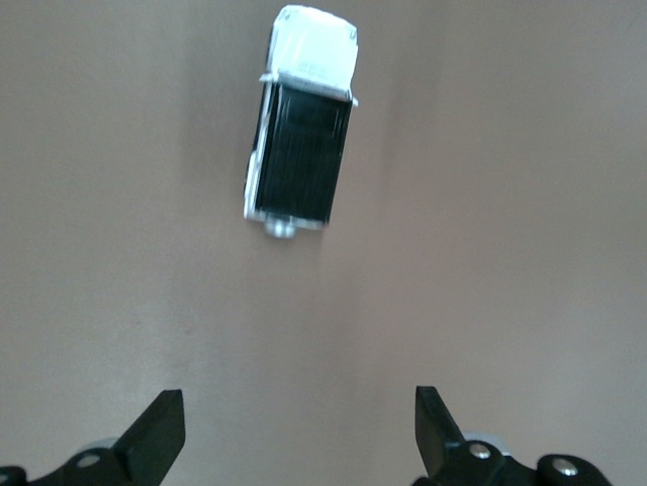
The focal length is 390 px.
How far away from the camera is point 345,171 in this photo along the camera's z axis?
0.264m

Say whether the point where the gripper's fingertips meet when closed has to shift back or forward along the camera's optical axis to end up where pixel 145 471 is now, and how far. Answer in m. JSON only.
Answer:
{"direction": "back", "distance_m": 0.045}

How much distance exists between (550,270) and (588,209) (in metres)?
0.059

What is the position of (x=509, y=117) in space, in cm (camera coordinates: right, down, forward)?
(13.4, -9.5, 28.5)

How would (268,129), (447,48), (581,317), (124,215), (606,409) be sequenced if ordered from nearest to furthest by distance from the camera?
(268,129) → (124,215) → (447,48) → (581,317) → (606,409)

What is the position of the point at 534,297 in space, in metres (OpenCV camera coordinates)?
(0.173, 0.041, 0.324)

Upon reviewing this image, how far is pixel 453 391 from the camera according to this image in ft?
1.062

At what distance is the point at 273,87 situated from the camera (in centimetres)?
20.1

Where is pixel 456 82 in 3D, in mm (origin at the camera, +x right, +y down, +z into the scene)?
(90, -114, 270)

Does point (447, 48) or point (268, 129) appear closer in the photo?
point (268, 129)

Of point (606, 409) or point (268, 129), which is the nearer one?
point (268, 129)

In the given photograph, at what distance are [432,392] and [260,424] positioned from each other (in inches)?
7.39

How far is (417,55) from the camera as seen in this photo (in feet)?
0.852

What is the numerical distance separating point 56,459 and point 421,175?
0.313 meters

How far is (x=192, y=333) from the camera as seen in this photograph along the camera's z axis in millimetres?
262

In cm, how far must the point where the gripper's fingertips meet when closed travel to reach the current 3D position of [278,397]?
13.4

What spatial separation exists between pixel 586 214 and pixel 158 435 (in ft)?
1.124

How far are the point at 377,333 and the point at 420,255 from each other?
67mm

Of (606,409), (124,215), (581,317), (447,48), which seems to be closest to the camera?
(124,215)

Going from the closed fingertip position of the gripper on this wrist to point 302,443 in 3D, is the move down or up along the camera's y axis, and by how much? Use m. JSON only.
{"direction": "down", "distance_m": 0.089}

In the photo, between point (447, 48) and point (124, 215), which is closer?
point (124, 215)

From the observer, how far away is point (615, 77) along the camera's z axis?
0.982 ft

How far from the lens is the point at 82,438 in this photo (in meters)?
0.259

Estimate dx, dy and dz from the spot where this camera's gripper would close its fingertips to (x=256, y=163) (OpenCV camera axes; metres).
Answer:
(-0.028, -0.108, 0.049)

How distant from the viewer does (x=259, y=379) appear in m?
0.281

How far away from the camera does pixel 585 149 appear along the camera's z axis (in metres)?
0.306

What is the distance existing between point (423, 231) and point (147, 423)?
0.718ft
